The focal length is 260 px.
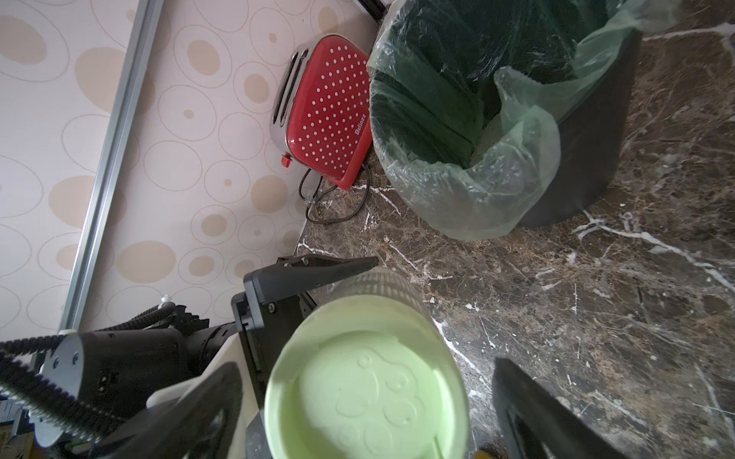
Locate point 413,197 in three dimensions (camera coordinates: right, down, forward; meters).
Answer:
(0.041, -0.025, 0.225)

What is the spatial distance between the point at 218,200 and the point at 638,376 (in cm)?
79.1

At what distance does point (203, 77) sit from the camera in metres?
0.544

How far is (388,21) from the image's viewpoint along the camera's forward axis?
10.00 inches

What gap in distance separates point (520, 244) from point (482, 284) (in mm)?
76

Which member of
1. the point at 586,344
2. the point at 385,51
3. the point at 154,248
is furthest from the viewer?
the point at 154,248

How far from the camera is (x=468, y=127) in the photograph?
0.362 metres

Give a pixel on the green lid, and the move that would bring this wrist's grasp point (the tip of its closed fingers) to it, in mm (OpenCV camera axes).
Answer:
[366,389], offset (0, 5, -1)

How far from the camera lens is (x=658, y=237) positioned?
0.917ft

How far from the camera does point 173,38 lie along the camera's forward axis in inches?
19.43

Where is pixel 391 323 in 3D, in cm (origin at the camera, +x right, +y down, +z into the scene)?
(0.9, 3.1, 9.0)

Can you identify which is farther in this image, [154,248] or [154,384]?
[154,248]

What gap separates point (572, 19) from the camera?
9.28 inches

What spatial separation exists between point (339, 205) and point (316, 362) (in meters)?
0.573

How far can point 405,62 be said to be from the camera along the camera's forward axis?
269 mm

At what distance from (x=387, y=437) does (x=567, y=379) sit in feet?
1.099

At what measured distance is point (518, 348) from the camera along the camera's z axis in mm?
349

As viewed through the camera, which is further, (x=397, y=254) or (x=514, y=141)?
(x=397, y=254)
